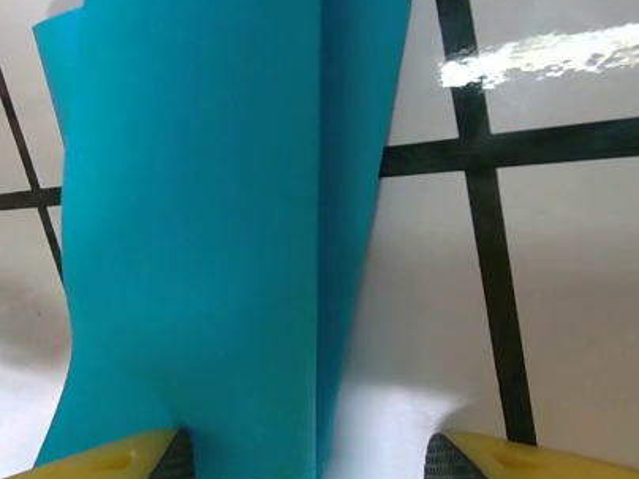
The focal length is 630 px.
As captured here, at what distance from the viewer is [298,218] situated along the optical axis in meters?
0.07

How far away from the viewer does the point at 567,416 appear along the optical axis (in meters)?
0.08

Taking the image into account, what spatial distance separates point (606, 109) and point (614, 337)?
0.085 ft

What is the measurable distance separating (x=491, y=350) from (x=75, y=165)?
56mm

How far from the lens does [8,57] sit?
0.12 meters

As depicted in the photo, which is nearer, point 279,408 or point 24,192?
point 279,408

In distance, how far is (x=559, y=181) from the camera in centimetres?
6.9

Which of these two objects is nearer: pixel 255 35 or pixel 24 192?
pixel 255 35

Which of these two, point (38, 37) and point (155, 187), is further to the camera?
point (38, 37)

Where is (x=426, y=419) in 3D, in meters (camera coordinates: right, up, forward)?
(0.015, -0.026, 0.091)

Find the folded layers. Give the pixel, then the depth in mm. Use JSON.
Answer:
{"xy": [195, 207], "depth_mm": 70}

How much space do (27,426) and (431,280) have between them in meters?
0.15

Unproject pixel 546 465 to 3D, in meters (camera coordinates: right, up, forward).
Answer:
(0.027, -0.027, 0.076)

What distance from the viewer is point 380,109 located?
76 mm

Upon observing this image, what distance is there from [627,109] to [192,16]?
0.04 m

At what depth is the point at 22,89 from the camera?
0.403ft

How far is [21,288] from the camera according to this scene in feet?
0.50

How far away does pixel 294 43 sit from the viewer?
6.5cm
